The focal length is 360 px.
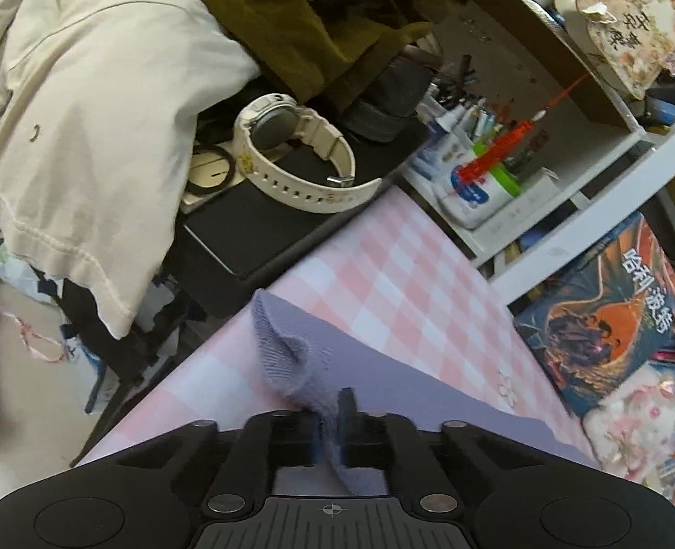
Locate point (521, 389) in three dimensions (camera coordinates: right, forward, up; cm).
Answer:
(18.5, 31.4, -11.1)

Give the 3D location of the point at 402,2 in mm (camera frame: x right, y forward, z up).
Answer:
(52, 229, 223)

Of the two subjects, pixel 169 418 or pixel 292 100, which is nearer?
pixel 169 418

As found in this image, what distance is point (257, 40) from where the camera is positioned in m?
0.176

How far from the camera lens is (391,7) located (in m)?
0.222

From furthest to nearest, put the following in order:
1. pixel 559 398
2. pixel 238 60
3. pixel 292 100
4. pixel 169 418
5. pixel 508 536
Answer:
pixel 559 398
pixel 292 100
pixel 238 60
pixel 169 418
pixel 508 536

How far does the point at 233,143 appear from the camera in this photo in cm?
18.5

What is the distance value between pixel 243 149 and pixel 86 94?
90 mm

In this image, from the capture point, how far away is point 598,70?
299 millimetres

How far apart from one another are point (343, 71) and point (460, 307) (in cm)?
22.2

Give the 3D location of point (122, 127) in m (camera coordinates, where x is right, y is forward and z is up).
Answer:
(-0.097, 0.135, 0.070)

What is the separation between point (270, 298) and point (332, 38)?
17.1cm

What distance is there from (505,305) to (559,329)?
77 mm

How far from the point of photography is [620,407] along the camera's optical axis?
371 millimetres

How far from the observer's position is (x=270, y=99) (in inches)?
7.42

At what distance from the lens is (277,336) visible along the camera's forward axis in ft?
0.474

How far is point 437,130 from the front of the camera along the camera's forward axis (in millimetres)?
501

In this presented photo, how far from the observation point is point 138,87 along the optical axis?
0.133m

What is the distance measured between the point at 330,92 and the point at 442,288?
0.188m

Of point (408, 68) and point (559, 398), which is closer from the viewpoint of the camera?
point (408, 68)

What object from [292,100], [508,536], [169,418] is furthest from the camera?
[292,100]

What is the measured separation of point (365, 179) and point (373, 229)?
0.061 m

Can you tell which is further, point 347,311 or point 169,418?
point 347,311
